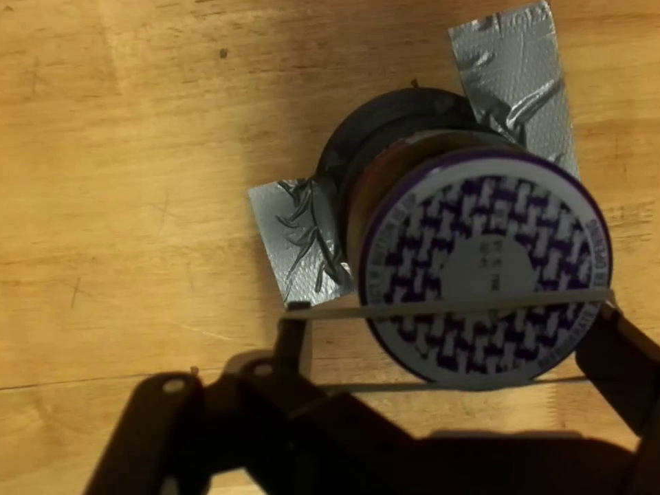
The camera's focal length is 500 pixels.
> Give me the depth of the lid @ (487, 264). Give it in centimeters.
The depth is 13.0 cm.
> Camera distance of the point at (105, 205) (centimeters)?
It's 26.3 cm away.
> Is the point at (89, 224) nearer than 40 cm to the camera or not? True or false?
True.
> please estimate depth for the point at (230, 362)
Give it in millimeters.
Its depth is about 284 mm.
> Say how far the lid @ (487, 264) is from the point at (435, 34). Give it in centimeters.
roughly 15.0 cm
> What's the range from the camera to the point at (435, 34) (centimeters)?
Somewhere near 23.7 cm.
